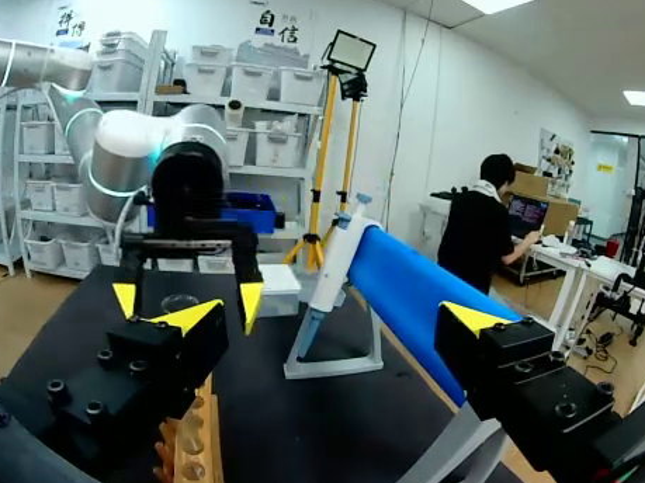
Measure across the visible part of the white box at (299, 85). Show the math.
True size ~ 26.2 cm
Edge pixels: (281, 84), (322, 88)
Size in the image = sqrt((322 - 281)**2 + (88 - 84)**2) = 41 px
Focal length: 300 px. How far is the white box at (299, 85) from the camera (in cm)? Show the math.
Distance = focal length * true size / size in the image = 300 * 26.2 / 41 = 191.7 cm
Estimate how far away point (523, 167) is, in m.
3.151
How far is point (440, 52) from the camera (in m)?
2.648
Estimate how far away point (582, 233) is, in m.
3.116
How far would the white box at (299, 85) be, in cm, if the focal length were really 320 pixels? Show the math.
Distance = focal length * true size / size in the image = 320 * 26.2 / 41 = 204.5 cm
